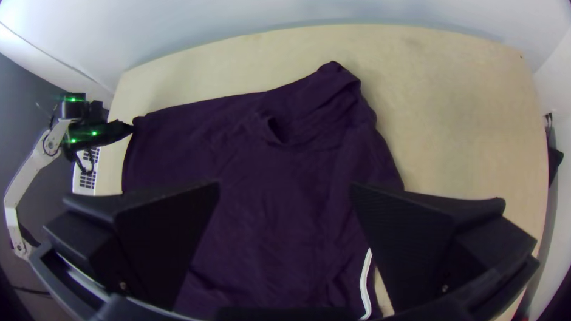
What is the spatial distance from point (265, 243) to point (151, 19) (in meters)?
0.547

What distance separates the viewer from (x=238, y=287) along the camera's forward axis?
0.940ft

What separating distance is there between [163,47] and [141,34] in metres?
0.080

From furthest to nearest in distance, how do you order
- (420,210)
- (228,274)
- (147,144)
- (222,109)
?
(147,144)
(222,109)
(228,274)
(420,210)

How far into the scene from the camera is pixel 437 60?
241mm

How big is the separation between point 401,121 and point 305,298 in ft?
0.932

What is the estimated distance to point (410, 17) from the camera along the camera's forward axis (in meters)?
0.288

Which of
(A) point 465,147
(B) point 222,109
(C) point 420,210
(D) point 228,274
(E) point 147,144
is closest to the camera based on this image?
(C) point 420,210

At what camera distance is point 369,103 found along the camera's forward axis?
0.899 feet

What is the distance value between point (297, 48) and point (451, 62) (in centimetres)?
27.3

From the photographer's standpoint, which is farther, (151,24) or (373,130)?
(151,24)

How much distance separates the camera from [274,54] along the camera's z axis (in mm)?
339

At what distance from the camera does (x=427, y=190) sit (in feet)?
0.758

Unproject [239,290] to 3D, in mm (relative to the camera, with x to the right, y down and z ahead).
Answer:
(-74, 212, 284)

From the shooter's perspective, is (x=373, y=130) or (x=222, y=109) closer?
(x=373, y=130)

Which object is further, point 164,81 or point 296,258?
point 164,81

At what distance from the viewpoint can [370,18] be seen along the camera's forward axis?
12.56 inches

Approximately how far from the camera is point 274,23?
14.80 inches

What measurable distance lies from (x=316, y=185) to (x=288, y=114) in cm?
11.1

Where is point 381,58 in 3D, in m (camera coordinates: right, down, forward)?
(0.152, -0.157, 0.275)

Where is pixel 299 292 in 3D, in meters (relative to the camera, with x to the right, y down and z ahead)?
(0.020, 0.191, 0.256)

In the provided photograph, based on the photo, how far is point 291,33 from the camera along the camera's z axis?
0.336 m

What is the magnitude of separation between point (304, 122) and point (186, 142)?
22.8cm
